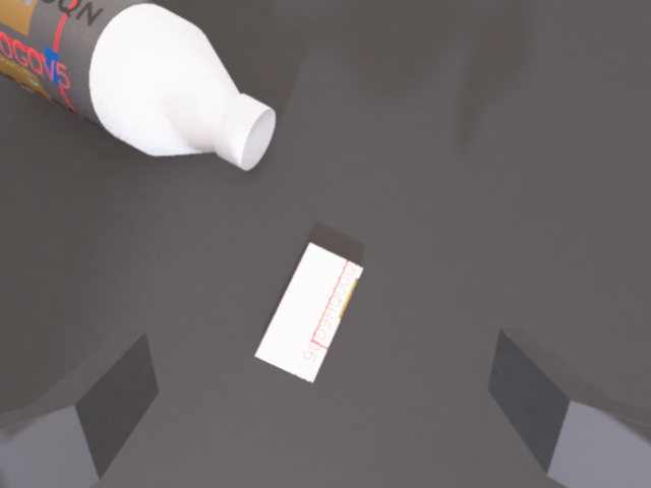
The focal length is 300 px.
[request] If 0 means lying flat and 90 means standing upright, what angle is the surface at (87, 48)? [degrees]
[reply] 21 degrees
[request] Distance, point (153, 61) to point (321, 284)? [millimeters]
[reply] 115mm
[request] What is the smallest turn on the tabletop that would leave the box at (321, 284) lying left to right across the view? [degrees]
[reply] 65 degrees
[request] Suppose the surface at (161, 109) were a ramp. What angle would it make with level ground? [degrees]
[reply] 49 degrees
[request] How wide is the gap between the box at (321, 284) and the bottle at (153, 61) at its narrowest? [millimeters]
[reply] 47mm
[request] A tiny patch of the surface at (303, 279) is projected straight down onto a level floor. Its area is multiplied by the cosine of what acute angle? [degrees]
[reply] 0 degrees
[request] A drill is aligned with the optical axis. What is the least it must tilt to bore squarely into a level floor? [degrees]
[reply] 11 degrees
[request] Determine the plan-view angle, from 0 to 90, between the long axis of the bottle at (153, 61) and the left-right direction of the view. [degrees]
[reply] 28 degrees
